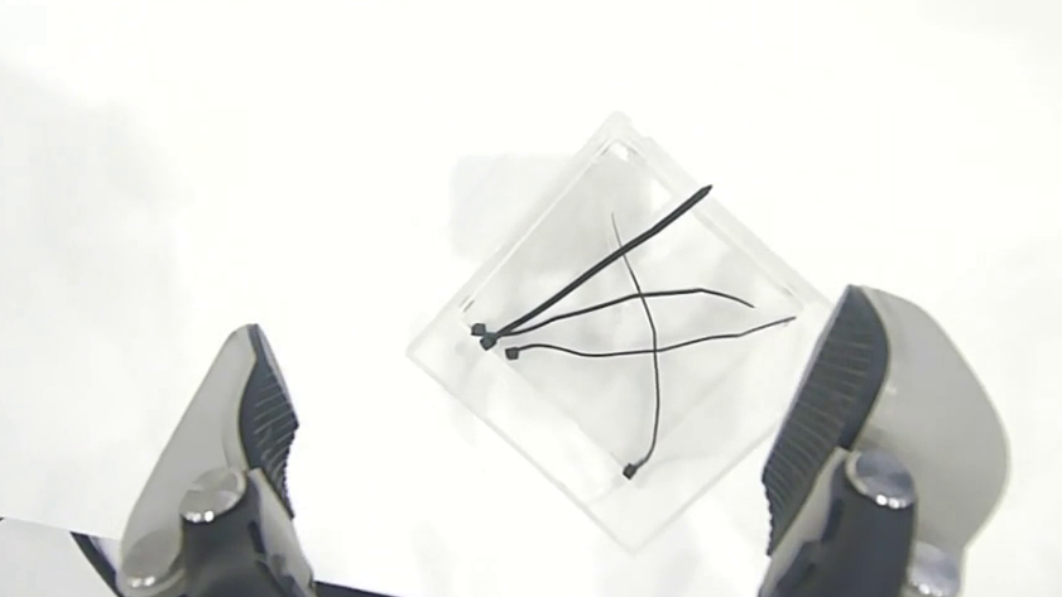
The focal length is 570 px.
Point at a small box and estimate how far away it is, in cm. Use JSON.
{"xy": [577, 409], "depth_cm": 21.0}
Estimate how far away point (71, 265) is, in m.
0.23
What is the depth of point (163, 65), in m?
0.21
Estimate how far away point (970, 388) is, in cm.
8.3
